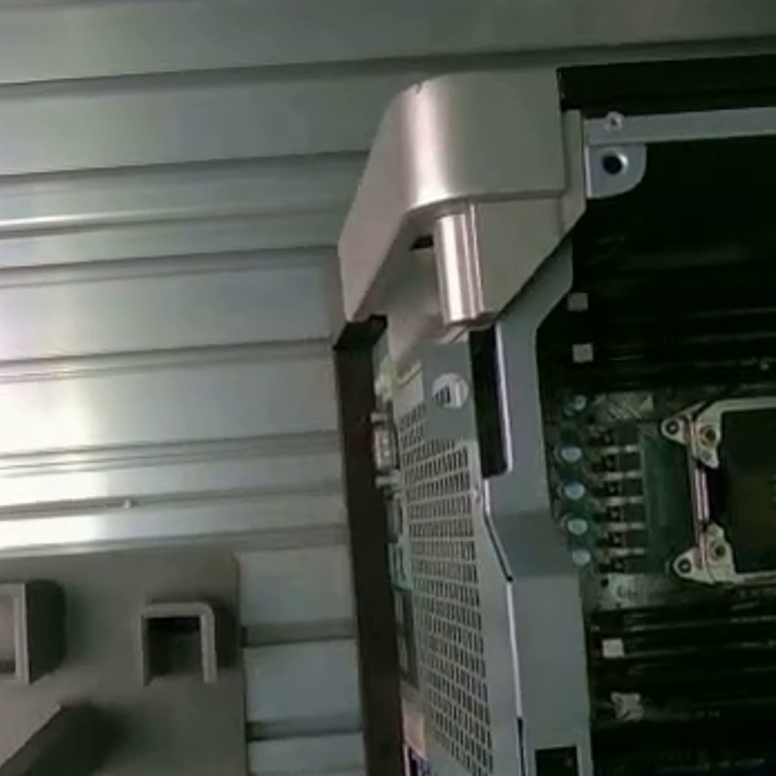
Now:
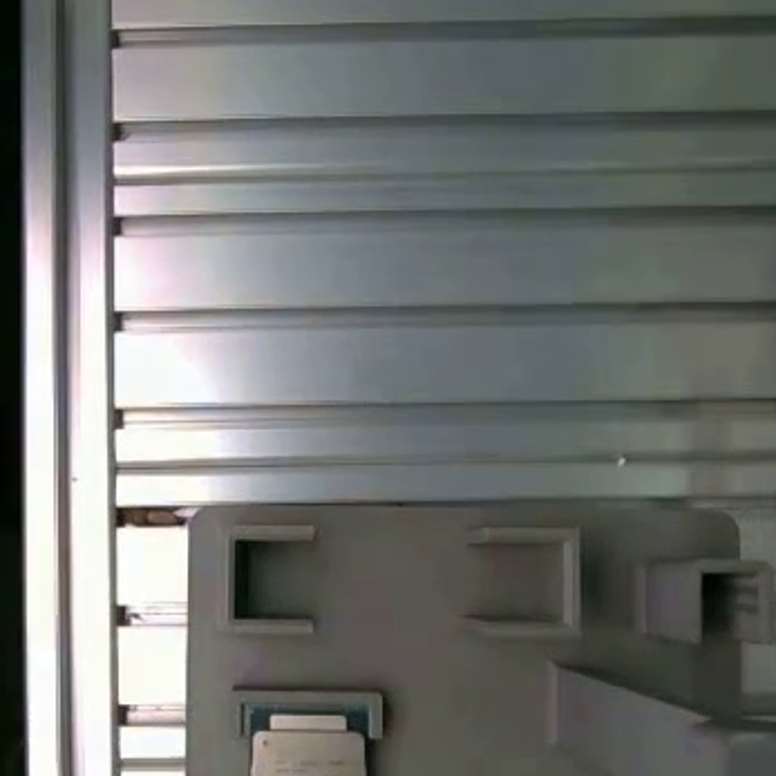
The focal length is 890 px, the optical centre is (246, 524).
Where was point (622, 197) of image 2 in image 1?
[118, 250]
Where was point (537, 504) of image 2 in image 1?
[50, 550]
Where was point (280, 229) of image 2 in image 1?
out of view
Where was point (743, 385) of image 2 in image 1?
[240, 425]
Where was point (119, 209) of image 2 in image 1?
out of view
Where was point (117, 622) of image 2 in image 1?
out of view
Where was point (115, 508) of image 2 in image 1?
out of view
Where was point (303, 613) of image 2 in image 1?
out of view
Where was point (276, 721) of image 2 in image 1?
out of view
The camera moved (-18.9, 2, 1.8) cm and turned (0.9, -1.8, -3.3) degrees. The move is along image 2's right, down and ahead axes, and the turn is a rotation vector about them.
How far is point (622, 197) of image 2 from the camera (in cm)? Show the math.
In image 1: (118, 250)
Lens distortion: small
Without the rotation = (118, 250) rotated by (-0.9, 1.8, 3.3) degrees = (162, 260)
Parallax in x = 162 − 622 = -460 px
Pixels from centre = 162 − 246 = -84 px
Depth = (focal length × move right − pixels from centre × move ahead) / parallax = (890 × (-18.9) − (-84) × 1.8) / (-460) = (-16821 − (-151.2)) / (-460) = -16669.8 / (-460) = 36.2 cm
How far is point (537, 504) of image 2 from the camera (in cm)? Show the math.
In image 1: (50, 550)
Lens distortion: small
Without the rotation = (50, 550) rotated by (-0.9, 1.8, 3.3) degrees = (77, 553)
Parallax in x = 77 − 537 = -460 px
Pixels from centre = 77 − 246 = -169 px
Depth = (focal length × move right − pixels from centre × move ahead) / parallax = (890 × (-18.9) − (-169) × 1.8) / (-460) = (-16821 − (-304.2)) / (-460) = -16516.8 / (-460) = 35.9 cm
